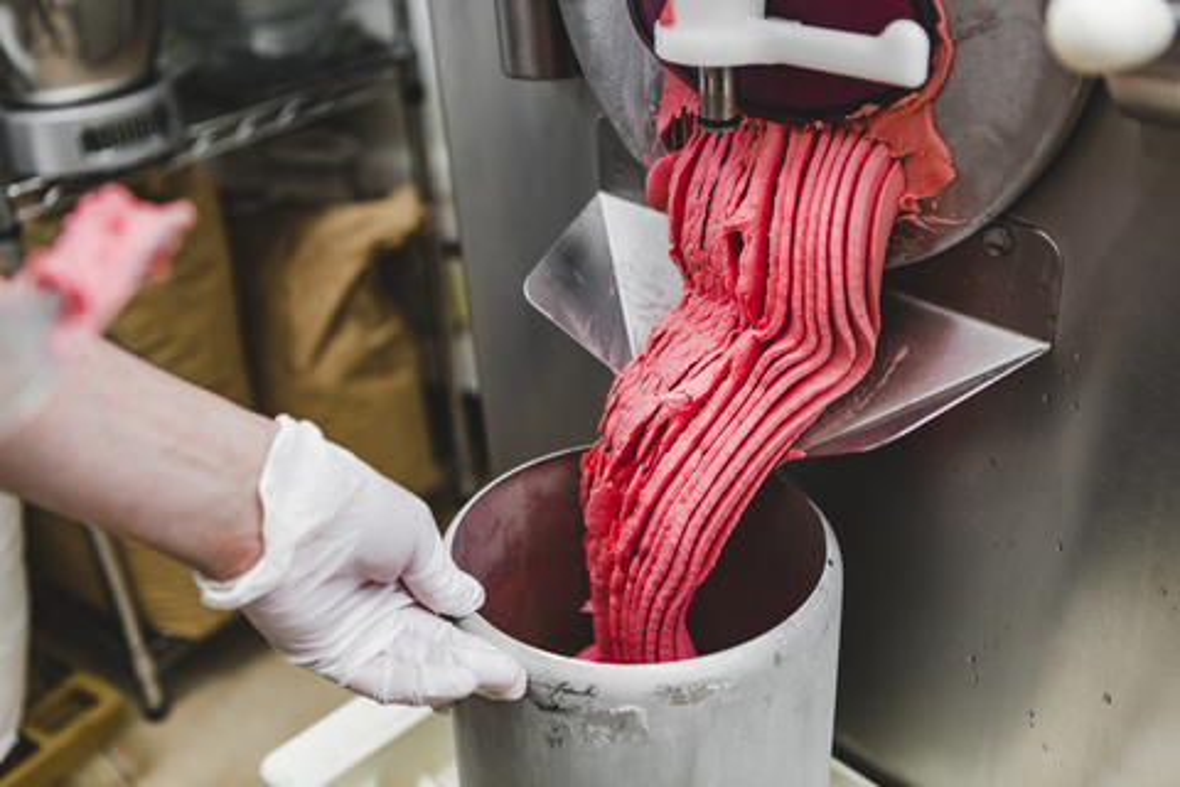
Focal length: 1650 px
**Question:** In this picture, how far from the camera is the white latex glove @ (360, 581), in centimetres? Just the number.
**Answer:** 88.3

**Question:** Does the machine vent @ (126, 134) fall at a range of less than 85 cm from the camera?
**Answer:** Nope.

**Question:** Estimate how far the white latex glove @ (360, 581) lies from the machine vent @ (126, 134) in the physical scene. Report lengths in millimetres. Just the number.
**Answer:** 775

